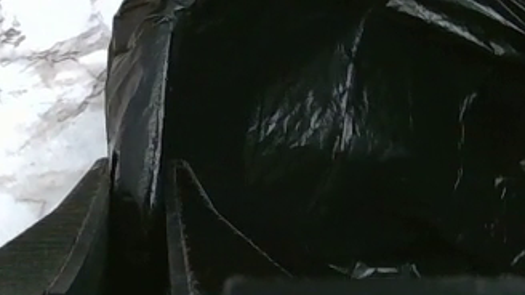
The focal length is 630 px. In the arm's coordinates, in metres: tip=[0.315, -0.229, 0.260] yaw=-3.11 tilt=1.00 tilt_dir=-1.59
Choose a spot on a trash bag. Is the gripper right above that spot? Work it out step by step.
Trash bag: pixel (399, 42)
Where the gripper would land: (143, 174)
Gap right in the image ≈ 0.075 m
Gap up in the image ≈ 0.038 m
Image right, in the arm's axes = (cos(yaw), sin(yaw)) = (cos(-3.11), sin(-3.11)) = (-1.000, -0.032)
Image up, in the arm's axes = (-sin(yaw), cos(yaw)) = (0.032, -1.000)
Move = gap right · image right + gap up · image up = 0.075 · (-1.000, -0.032) + 0.038 · (0.032, -1.000) = (-0.074, -0.040) m
New position = tip + move = (0.315, -0.229) + (-0.074, -0.040) = (0.241, -0.269) m
Length of the move = √((-0.074)² + (-0.040)²) = 0.084 m
Lined up (within 0.02 m)? 0.084 ≥ 0.02, so no
